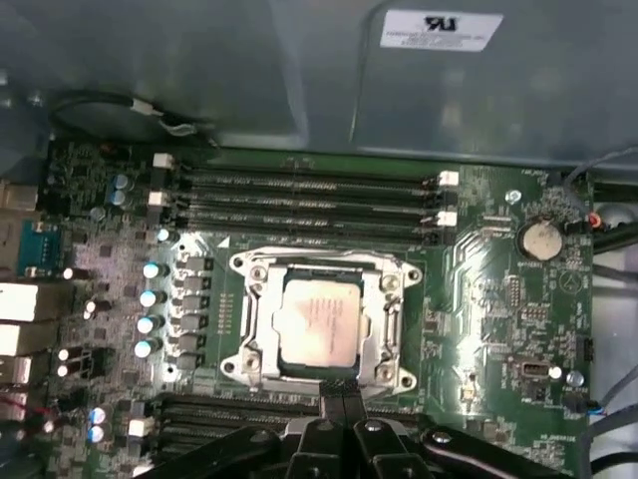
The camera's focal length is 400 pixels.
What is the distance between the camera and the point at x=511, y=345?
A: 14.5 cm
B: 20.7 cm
B
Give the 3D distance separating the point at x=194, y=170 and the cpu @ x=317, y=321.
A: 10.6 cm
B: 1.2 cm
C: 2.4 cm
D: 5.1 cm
A
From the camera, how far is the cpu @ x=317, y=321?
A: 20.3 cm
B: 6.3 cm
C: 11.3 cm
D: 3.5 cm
A
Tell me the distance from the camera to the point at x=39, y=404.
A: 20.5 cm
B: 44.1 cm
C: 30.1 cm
A
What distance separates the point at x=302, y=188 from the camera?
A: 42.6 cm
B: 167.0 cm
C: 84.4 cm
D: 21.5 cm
D
